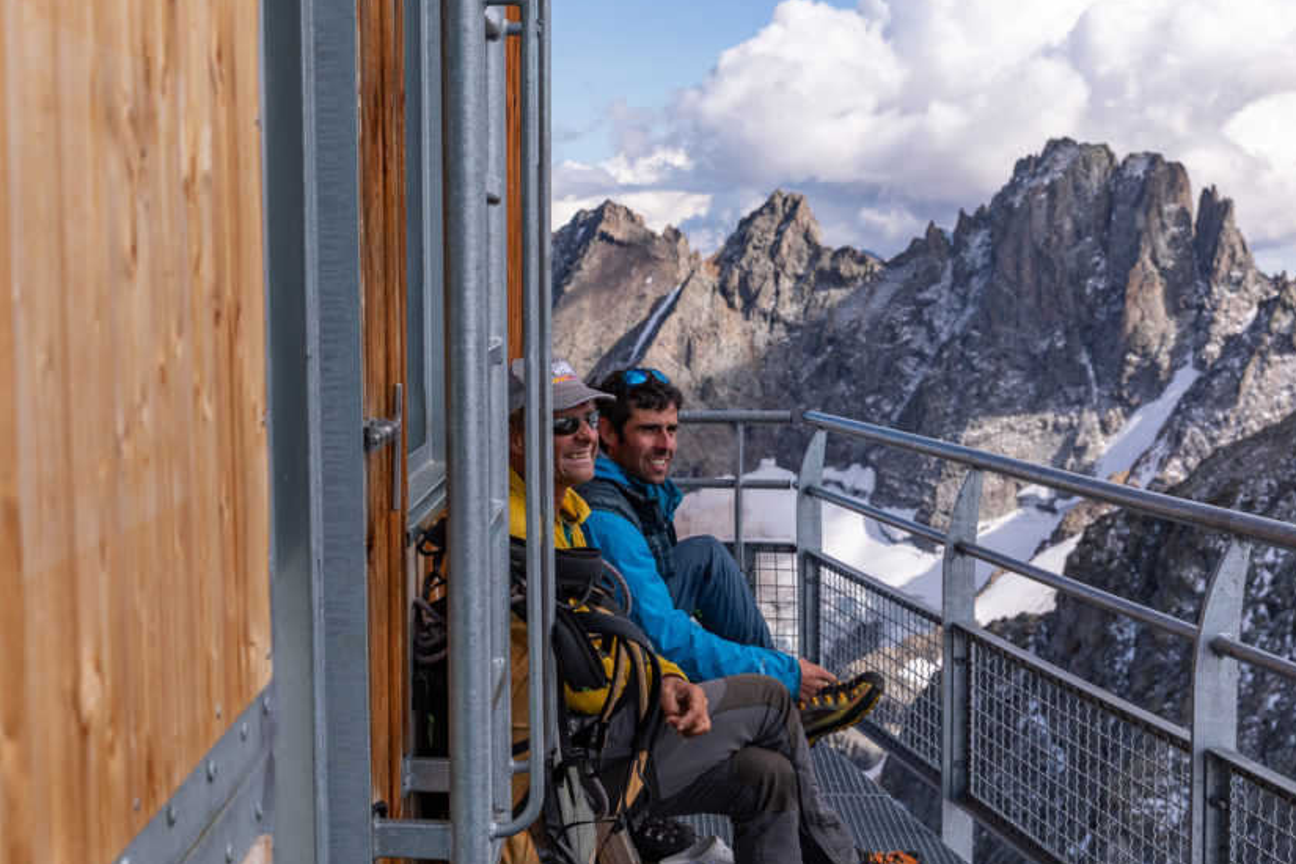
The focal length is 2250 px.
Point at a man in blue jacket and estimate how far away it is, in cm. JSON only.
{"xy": [688, 567], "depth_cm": 510.9}
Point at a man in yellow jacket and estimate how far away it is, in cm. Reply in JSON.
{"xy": [732, 781], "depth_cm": 429.0}
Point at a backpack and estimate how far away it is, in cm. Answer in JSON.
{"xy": [577, 735], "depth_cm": 402.7}
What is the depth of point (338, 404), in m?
3.256
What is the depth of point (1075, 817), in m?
4.958
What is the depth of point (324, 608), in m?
3.296
